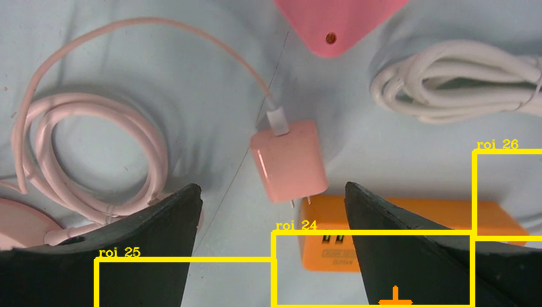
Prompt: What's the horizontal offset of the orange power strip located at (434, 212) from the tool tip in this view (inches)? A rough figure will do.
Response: Right: 5 inches

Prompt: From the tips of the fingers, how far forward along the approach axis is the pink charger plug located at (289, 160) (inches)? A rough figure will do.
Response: About 1 inch

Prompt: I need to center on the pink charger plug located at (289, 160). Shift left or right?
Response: Right

